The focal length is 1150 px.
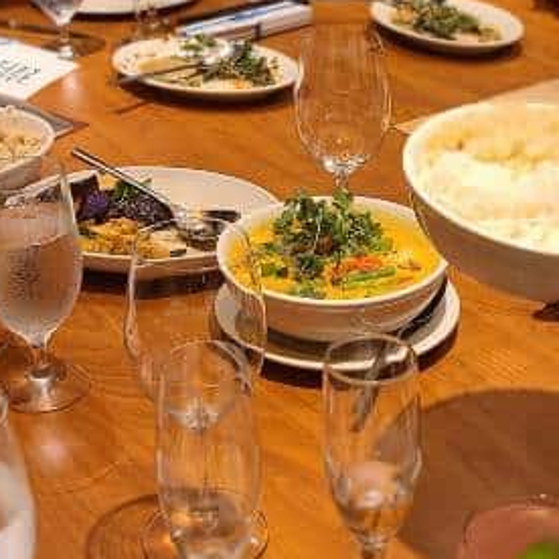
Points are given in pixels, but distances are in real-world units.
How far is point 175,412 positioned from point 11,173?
0.52 meters

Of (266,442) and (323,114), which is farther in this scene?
(323,114)

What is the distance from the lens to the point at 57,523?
1012 mm

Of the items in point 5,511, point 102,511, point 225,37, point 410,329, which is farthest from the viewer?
point 225,37

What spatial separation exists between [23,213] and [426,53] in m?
1.07

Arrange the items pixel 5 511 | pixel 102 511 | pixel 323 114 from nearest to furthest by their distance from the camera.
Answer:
1. pixel 5 511
2. pixel 102 511
3. pixel 323 114

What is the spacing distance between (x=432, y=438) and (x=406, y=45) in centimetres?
111

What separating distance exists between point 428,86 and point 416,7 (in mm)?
267

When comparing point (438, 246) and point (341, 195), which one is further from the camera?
point (341, 195)

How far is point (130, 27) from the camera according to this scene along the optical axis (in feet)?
7.02

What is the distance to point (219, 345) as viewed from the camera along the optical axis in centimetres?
99

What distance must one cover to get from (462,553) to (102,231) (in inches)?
26.2

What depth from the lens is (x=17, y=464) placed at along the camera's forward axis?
32.7 inches

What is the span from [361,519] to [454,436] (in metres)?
0.27

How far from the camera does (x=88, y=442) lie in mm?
1106

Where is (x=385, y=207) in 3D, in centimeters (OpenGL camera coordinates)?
(12, 8, -132)

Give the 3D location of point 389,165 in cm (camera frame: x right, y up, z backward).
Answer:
(15, 16, -159)

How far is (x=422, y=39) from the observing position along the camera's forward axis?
198 centimetres

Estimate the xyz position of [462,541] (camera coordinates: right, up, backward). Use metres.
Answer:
(0.14, -0.20, -0.89)

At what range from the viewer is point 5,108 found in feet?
5.21

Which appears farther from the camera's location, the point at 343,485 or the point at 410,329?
the point at 410,329

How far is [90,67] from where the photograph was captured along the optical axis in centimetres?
195

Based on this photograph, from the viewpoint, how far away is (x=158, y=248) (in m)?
1.30
